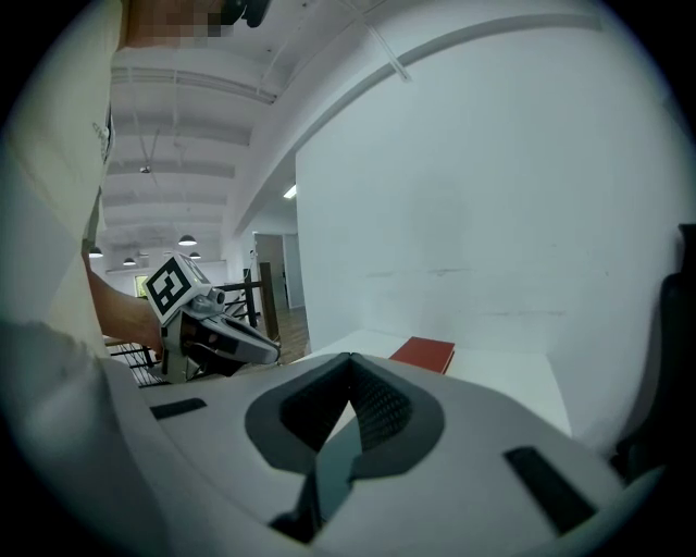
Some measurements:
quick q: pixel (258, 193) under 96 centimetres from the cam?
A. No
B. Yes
A. No

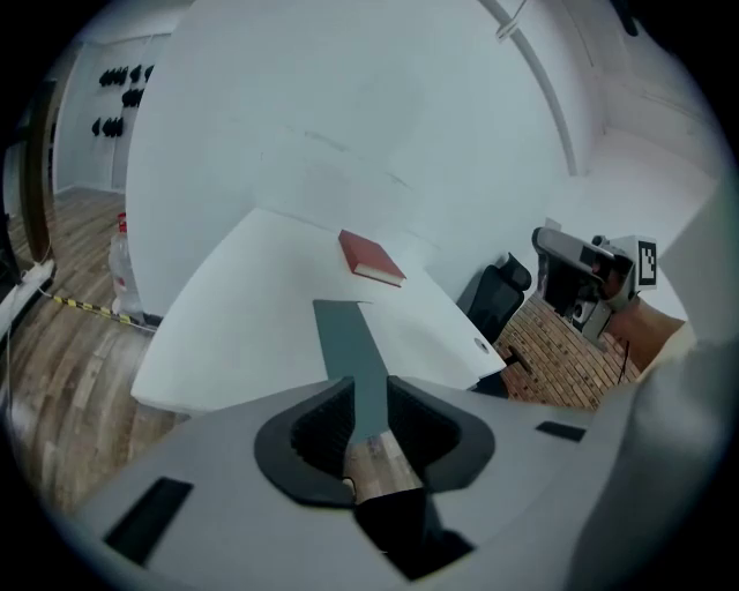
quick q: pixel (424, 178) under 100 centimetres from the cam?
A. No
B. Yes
B. Yes

